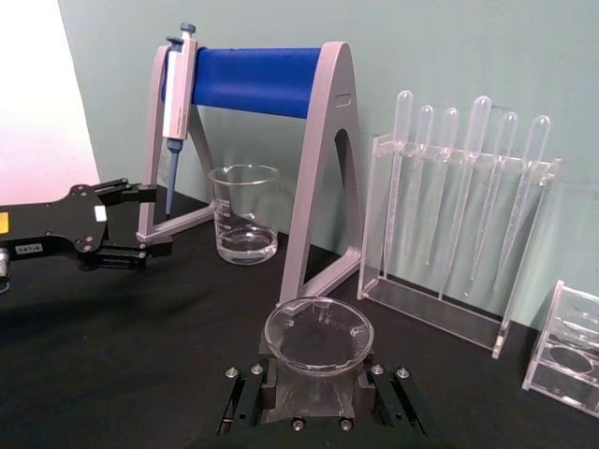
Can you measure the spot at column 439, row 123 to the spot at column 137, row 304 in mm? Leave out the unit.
368

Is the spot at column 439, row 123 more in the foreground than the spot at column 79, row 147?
Yes.

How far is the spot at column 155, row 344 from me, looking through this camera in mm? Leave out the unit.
356

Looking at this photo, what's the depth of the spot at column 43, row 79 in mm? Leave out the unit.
852

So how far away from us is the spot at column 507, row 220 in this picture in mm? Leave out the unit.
366

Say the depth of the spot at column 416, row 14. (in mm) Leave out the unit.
363

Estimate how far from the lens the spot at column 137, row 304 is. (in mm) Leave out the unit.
413

